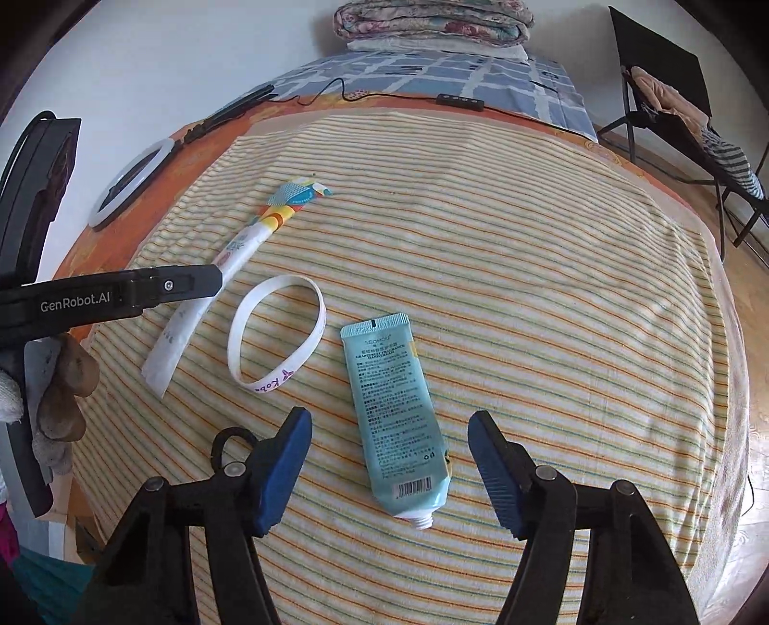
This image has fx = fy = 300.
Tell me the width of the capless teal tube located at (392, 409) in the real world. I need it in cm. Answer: 3.6 cm
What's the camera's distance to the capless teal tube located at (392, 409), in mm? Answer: 133 mm
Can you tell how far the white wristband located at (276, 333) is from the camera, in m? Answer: 0.167 m
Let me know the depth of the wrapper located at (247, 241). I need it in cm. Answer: 17.6 cm
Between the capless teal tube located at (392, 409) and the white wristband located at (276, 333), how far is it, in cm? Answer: 8.3 cm
